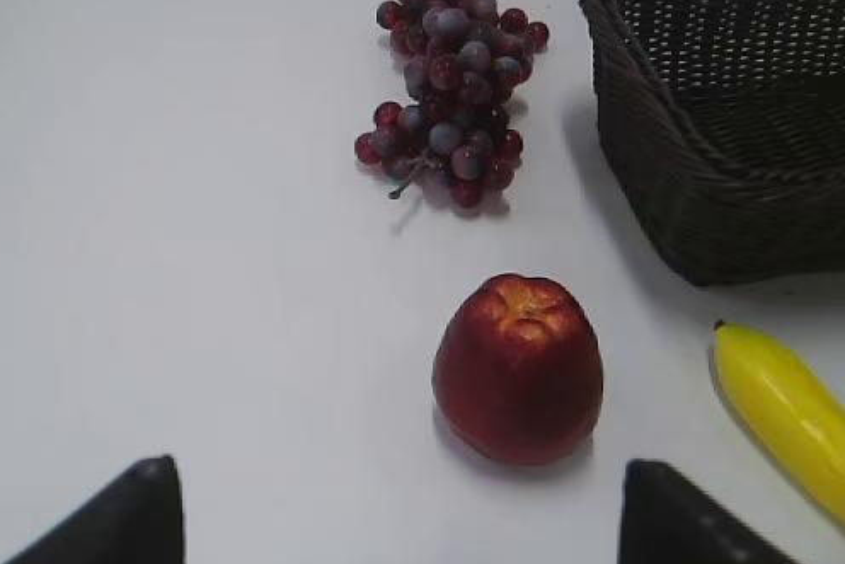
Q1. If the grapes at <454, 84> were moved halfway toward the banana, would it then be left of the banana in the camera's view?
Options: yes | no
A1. yes

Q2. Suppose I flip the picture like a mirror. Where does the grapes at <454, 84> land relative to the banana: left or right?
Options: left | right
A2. right

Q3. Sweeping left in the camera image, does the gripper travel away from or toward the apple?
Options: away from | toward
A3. away from

